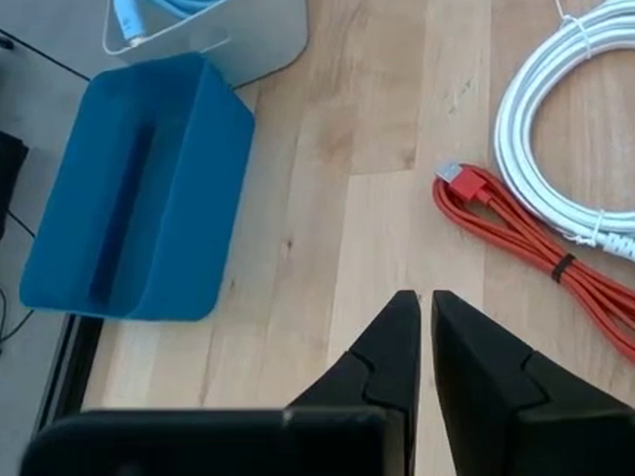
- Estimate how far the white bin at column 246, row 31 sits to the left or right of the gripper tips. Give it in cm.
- 10.9 cm left, approximately.
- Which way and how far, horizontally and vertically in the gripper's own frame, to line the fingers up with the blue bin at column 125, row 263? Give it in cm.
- Shift 21.4 cm left and 10.6 cm down.
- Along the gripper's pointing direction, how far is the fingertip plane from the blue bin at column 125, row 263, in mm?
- The blue bin at column 125, row 263 is 253 mm ahead.
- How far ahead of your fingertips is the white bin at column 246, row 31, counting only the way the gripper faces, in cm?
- About 28.7 cm, forward only.
